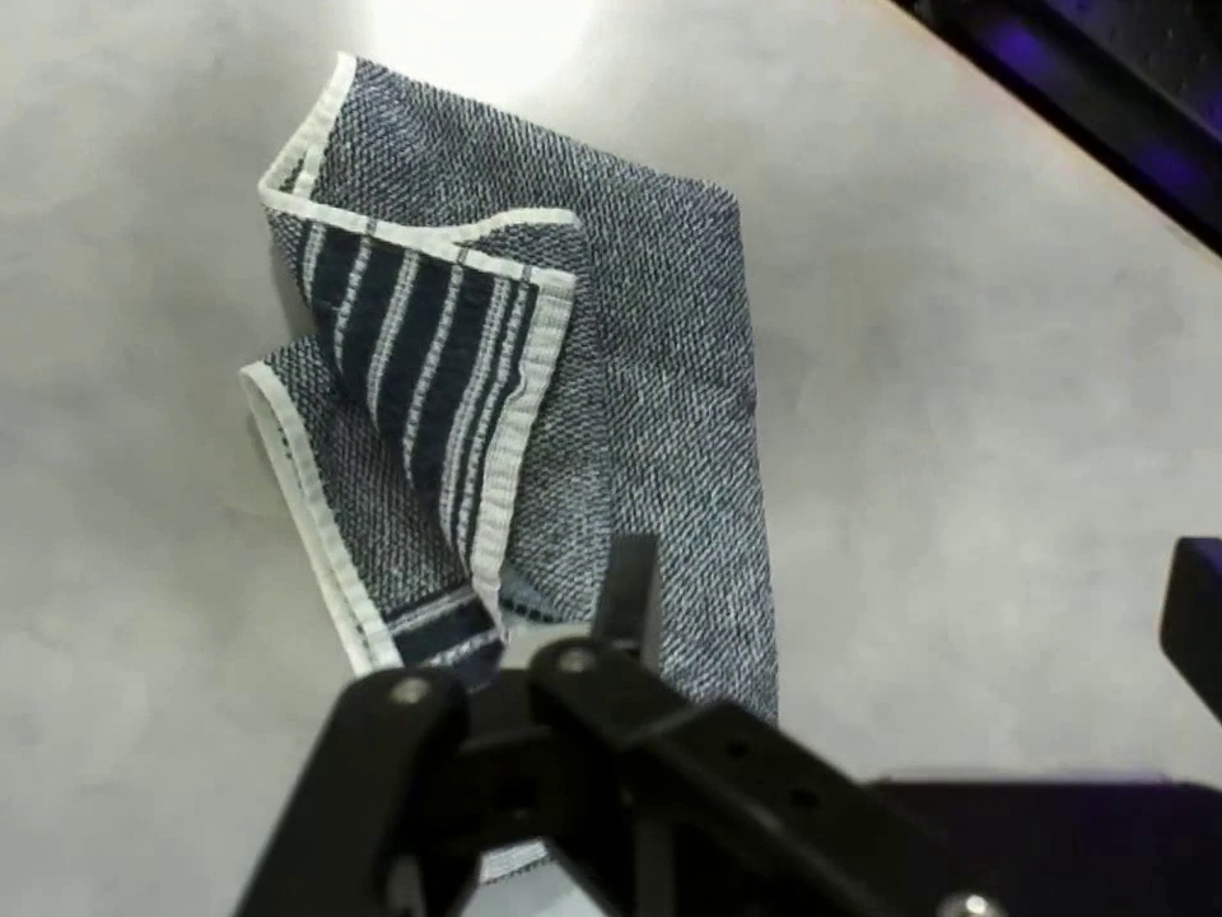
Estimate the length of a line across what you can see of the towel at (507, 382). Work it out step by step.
True span ≈ 19.8 cm
Endpoints: (261, 361), (754, 405)
Span in pixels = √((754 - 261)² + (405 - 361)²) = 495 px
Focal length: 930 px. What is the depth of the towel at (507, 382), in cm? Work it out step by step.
Depth = focal length × true span / span in pixels = 930 × 19.8 / 495 = 37.2 cm
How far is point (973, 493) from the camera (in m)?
0.450
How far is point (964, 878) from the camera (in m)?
0.072
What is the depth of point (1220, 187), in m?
0.532
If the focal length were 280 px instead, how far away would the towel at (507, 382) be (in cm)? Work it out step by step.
Depth = focal length × true span / span in pixels = 280 × 19.8 / 495 = 11.2 cm
